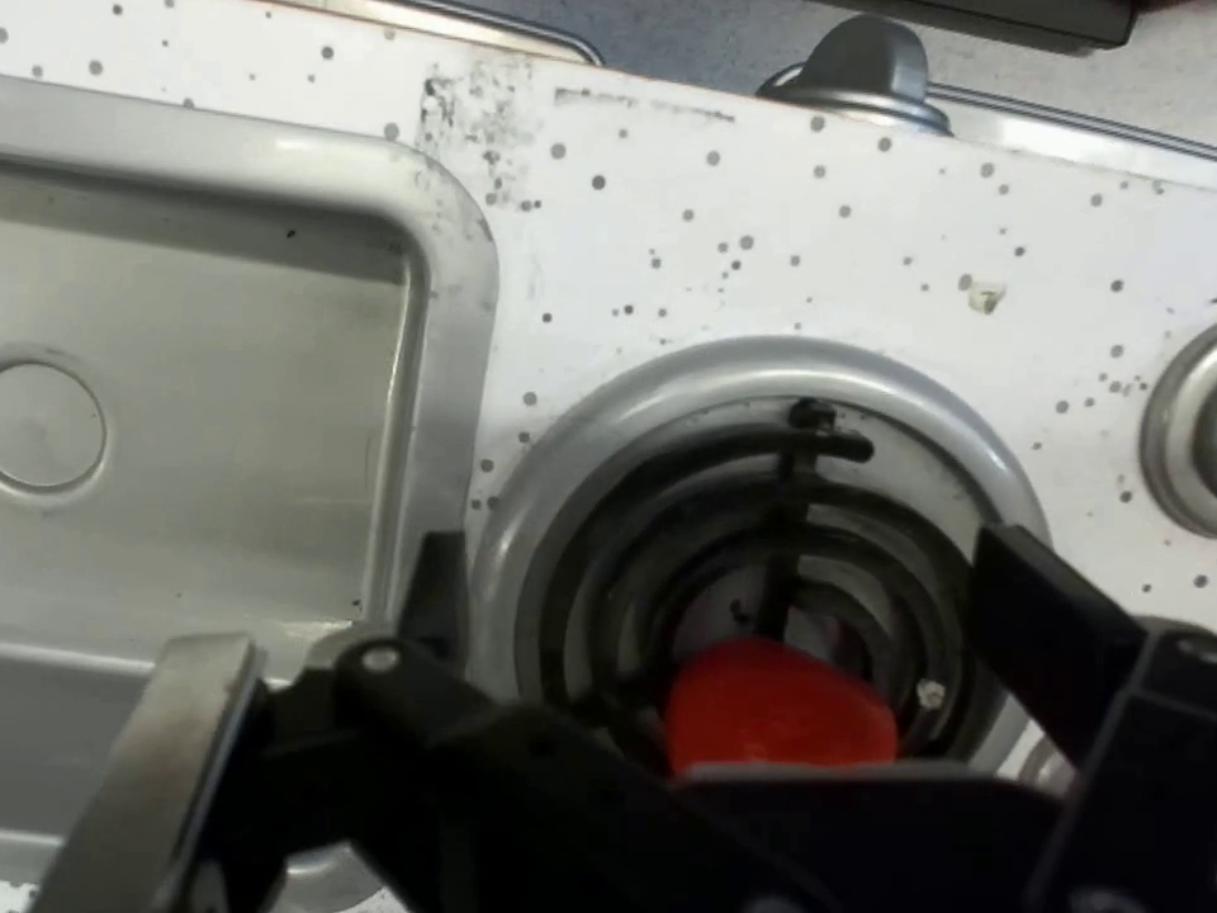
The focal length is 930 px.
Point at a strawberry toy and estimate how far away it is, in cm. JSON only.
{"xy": [780, 712], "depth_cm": 18.2}
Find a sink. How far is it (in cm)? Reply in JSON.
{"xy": [455, 292], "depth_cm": 19.6}
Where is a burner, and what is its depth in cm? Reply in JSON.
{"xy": [789, 364], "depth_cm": 19.9}
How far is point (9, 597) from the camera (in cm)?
28.7
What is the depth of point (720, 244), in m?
0.200
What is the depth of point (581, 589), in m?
0.206
